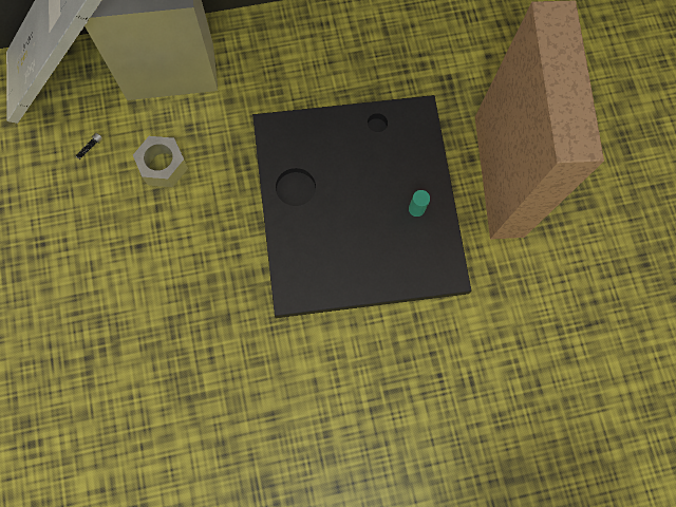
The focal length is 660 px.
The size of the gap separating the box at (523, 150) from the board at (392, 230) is 0.9 inches.
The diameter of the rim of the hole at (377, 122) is 0.6 inches.
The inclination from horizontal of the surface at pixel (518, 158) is 90°.
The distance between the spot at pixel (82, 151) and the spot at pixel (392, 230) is 9.3 inches.
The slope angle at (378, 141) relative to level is 0°.
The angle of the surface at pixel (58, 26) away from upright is 38°.
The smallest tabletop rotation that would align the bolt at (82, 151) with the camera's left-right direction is 51°.
